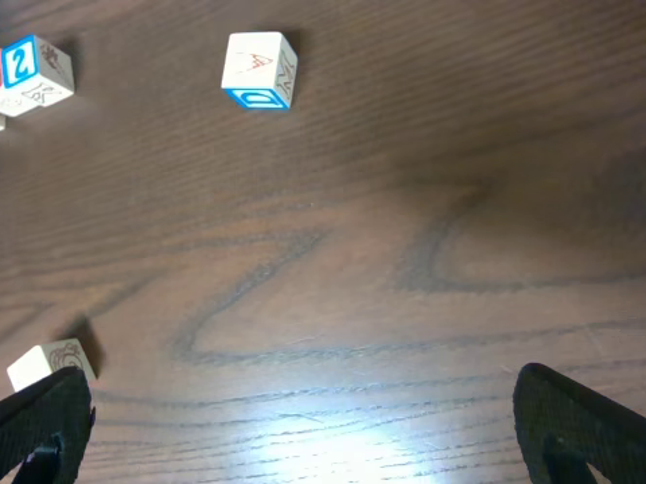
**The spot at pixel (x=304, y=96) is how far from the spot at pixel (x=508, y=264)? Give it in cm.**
13.8 centimetres.

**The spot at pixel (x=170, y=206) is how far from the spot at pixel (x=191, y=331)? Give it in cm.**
7.6 centimetres.

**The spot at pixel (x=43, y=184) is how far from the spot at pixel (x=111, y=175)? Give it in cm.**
5.8 centimetres.

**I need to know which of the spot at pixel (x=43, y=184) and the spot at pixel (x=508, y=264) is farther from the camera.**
The spot at pixel (x=43, y=184).

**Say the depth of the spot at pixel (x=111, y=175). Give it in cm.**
27.4 centimetres.

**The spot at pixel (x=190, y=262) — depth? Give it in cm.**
25.4 centimetres.

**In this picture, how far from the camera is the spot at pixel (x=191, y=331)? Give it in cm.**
25.0 centimetres.

